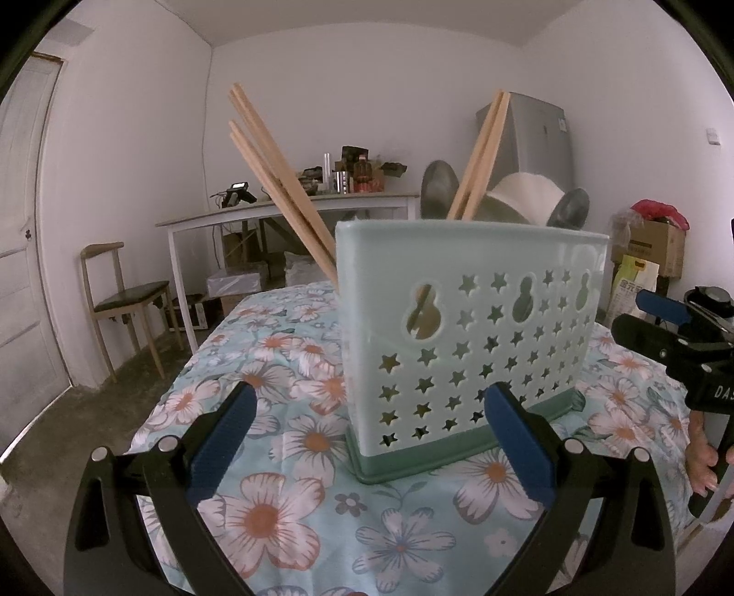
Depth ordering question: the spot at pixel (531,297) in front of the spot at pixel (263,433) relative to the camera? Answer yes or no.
Yes
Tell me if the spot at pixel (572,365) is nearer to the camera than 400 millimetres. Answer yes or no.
Yes
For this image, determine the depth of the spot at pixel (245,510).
111 millimetres
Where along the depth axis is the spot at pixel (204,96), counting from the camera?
1872 millimetres
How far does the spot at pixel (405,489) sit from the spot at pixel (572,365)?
146 millimetres
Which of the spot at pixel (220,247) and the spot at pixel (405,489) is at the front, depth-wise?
The spot at pixel (405,489)
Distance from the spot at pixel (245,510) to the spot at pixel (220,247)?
1957 millimetres
